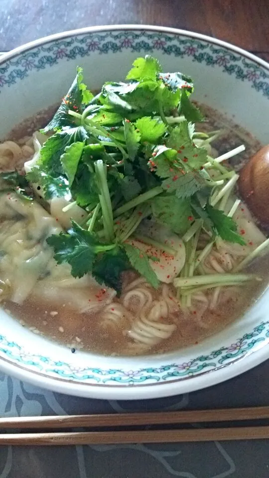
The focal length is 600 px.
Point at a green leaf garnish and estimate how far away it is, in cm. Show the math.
Position in the image: (141, 264)
Edges: (126, 244), (157, 287)
Span in pixels = √((157 - 126)² + (287 - 244)²) = 53 px
True span ≈ 3.5 cm
Distance = focal length · true span / span in pixels = 600 · 3.5 / 53 = 39.6 cm
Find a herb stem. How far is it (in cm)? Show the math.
Position in the image: (213, 279)
Edges: (174, 282), (258, 277)
Span in pixels = √((258 - 174)² + (282 - 277)²) = 84 px
True span ≈ 6.1 cm
Distance = focal length · true span / span in pixels = 600 · 6.1 / 84 = 43.6 cm
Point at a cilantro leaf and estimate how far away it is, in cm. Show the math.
Position in the image: (76, 249)
Edges: (47, 240), (112, 248)
Span in pixels = √((112 - 47)² + (248 - 240)²) = 65 px
True span ≈ 4.4 cm
Distance = focal length · true span / span in pixels = 600 · 4.4 / 65 = 40.6 cm
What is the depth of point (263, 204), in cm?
45.3
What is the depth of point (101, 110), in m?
0.410
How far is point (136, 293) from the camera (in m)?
0.439
